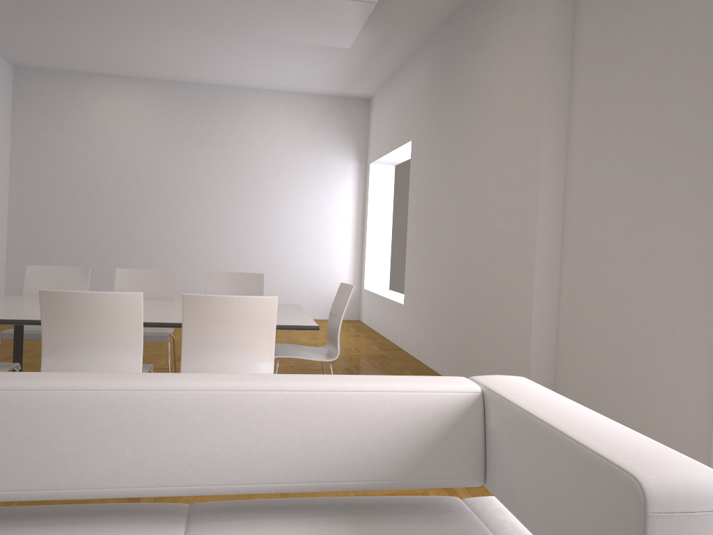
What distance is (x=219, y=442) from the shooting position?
1473 mm

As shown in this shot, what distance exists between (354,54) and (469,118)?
260 cm

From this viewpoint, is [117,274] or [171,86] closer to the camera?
[117,274]

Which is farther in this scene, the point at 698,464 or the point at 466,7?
the point at 466,7

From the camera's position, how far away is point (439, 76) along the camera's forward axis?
634cm

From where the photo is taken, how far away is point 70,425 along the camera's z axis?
1.42 meters

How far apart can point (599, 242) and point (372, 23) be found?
3782 mm

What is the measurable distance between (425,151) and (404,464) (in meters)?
5.42

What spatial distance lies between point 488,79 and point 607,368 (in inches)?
102

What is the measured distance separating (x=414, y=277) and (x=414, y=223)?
610 mm

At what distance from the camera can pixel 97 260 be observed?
9.04 metres

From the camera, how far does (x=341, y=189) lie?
9.69 metres

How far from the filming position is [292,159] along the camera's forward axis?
9.53 metres

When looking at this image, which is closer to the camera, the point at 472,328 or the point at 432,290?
the point at 472,328

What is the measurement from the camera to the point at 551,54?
4105mm

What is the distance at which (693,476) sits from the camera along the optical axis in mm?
1037

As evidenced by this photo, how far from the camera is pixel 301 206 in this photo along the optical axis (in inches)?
377

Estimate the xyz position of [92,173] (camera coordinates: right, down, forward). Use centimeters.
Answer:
(-385, -119, 899)

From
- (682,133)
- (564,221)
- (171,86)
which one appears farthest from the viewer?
(171,86)

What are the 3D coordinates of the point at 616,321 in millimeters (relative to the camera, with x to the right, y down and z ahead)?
(1482, 381, 3518)

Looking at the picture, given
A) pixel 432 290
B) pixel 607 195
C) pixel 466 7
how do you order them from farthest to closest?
pixel 432 290 → pixel 466 7 → pixel 607 195

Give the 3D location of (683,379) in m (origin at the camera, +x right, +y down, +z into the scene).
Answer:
(1.58, 0.60, 2.98)

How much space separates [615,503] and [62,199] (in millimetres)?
9246
